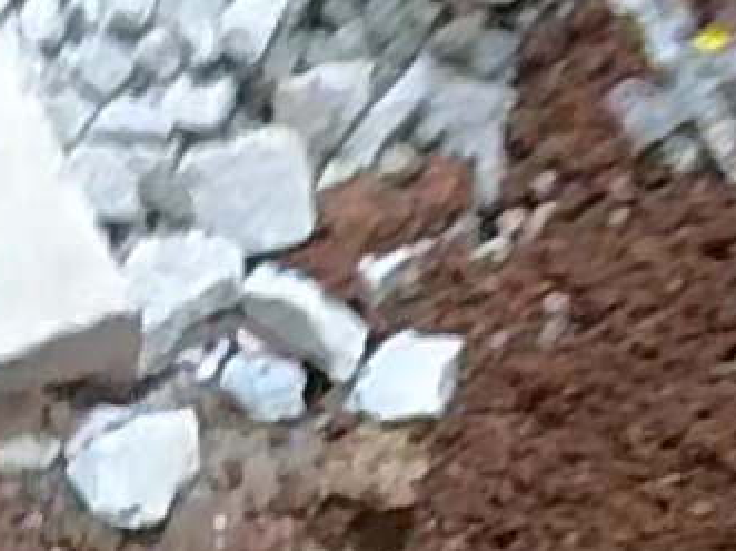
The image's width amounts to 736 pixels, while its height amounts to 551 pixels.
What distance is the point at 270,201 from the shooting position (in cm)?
90.6

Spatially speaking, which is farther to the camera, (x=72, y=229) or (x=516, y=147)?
(x=516, y=147)

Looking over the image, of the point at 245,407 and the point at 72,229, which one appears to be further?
the point at 245,407

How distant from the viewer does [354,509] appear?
90.6 centimetres

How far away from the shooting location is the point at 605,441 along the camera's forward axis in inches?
36.06

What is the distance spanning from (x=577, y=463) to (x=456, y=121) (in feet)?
0.734

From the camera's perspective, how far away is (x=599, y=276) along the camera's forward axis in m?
0.935

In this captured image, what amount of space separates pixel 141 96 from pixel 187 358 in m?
0.167

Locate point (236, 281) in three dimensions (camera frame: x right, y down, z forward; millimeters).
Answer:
(-80, 3, 897)

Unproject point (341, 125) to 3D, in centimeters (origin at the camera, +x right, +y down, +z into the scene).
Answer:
(-1.7, -9.2, 90.8)

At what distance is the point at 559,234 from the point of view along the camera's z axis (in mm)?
939

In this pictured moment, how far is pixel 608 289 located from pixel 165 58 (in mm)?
311

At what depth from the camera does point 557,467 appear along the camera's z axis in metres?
0.914

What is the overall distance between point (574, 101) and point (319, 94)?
0.165 m

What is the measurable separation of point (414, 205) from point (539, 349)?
4.69 inches

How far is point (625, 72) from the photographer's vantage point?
0.947 m

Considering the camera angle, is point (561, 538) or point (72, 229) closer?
point (72, 229)

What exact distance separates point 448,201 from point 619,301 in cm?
12.5

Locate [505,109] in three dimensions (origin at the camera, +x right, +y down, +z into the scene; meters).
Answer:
(0.085, -0.102, 0.926)

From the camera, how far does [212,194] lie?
939 millimetres

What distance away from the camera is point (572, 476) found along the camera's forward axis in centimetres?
91.3
